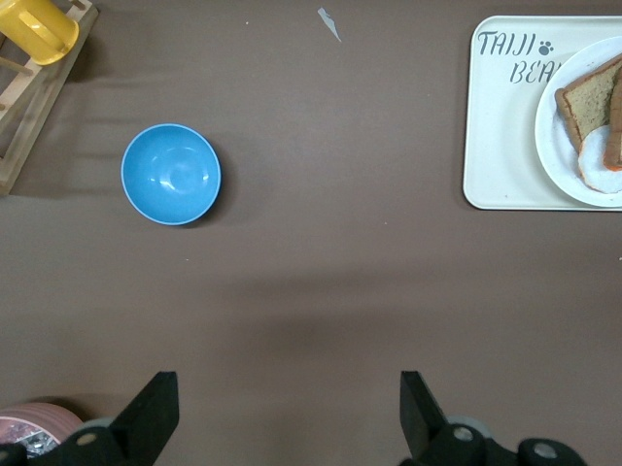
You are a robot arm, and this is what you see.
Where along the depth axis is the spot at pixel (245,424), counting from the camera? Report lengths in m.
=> About 0.594 meters
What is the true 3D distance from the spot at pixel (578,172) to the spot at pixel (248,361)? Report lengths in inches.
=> About 22.1 inches
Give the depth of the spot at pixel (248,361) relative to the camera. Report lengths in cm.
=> About 58.1 centimeters
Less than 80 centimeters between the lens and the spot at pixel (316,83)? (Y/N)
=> Y
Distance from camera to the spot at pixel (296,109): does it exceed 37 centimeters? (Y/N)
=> Y
